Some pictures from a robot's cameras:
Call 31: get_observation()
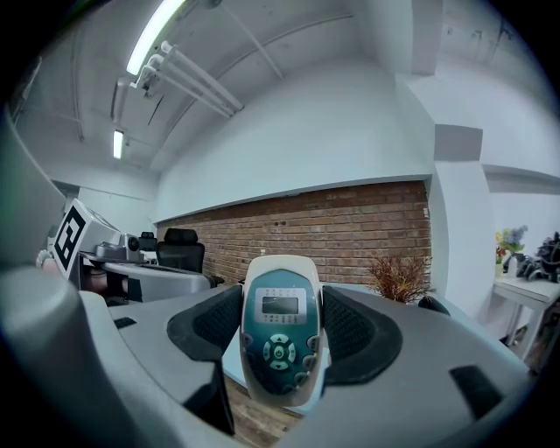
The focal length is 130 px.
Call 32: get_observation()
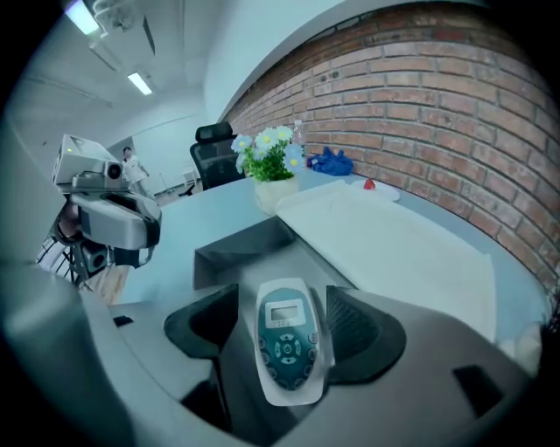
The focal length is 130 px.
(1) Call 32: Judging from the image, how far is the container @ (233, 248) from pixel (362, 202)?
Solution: 0.6 feet
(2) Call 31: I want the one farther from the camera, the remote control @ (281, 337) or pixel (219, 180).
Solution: pixel (219, 180)
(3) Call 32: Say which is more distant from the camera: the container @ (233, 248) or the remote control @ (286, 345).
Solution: the container
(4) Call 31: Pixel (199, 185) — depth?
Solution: 5.5 feet
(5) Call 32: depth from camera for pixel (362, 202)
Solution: 0.5 feet
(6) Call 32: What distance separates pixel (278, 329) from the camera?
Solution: 0.3 feet
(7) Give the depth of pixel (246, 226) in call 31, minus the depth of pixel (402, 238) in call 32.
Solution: 3.9 feet
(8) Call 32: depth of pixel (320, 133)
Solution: 1.9 feet
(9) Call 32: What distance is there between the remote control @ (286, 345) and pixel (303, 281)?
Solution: 0.2 feet
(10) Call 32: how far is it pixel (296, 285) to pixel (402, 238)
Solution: 0.4 feet
